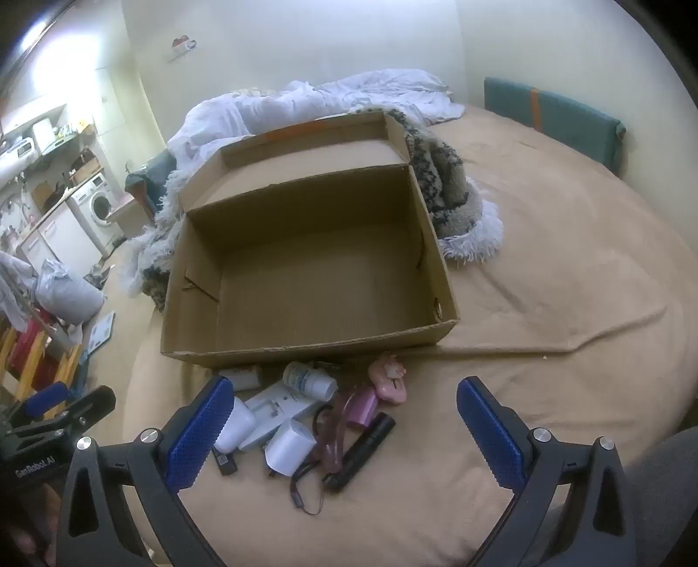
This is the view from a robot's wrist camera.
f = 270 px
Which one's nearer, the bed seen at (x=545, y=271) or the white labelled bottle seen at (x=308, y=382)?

The white labelled bottle is closer.

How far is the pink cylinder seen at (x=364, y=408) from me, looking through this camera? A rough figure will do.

About 238 millimeters.

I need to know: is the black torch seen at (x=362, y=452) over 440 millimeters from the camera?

no

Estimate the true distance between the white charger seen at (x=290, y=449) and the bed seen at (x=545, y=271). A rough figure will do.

386 millimeters

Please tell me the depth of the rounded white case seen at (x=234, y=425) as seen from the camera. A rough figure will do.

227 millimeters from the camera.

